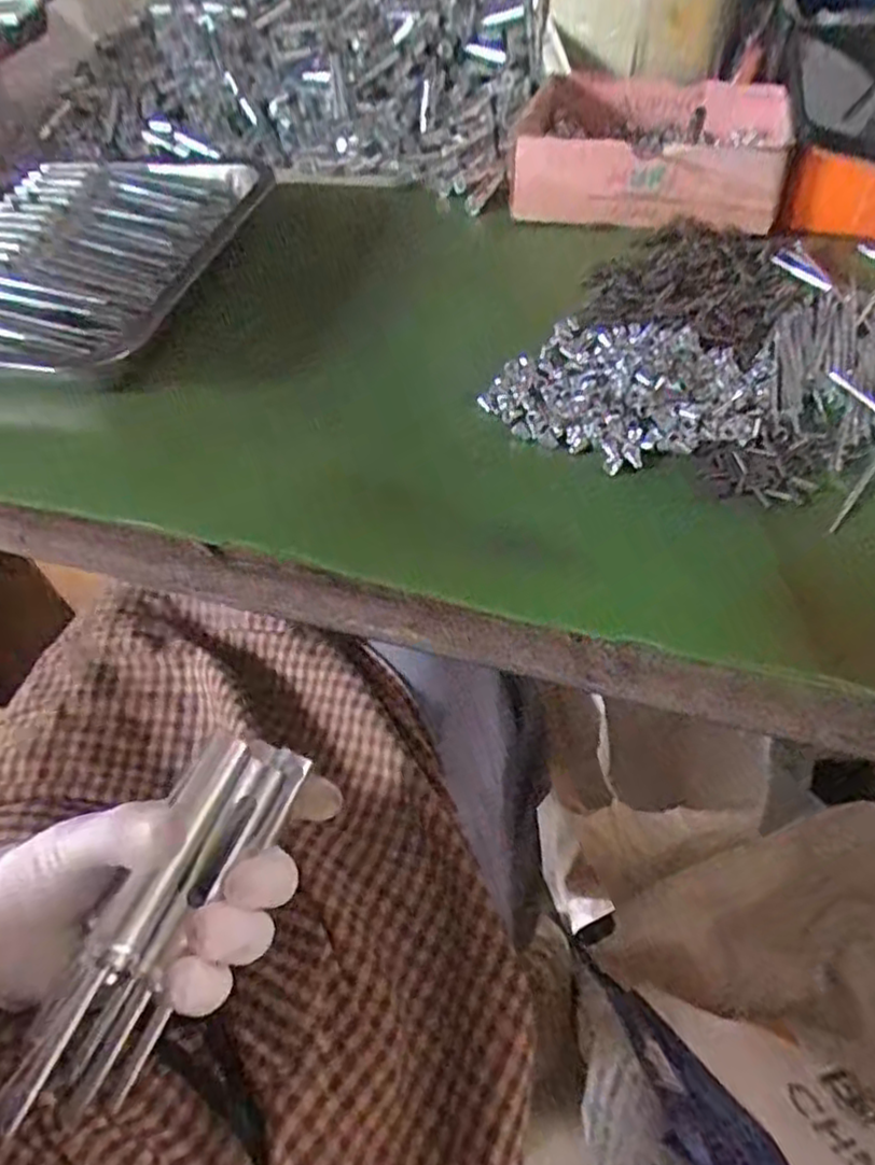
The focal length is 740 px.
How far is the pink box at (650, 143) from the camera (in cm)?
52.2
